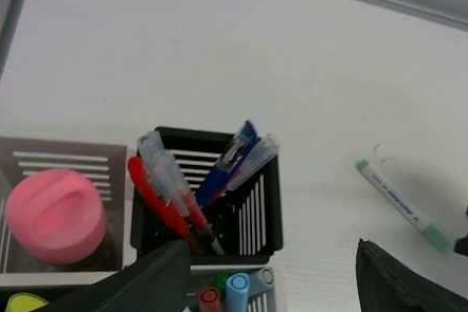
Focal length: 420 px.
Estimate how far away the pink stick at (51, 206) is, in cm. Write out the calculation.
Actual span ≈ 4.8 cm
Edges: (35, 173), (79, 261)
Span in the image = √((79 − 35)² + (261 − 173)²) = 98 px
Distance from the camera = focal length × actual span ÷ span in the image = 420 × 4.8 ÷ 98 = 20.6 cm
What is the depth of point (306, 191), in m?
0.39
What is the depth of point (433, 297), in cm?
9.0
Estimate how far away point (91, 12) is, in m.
0.39
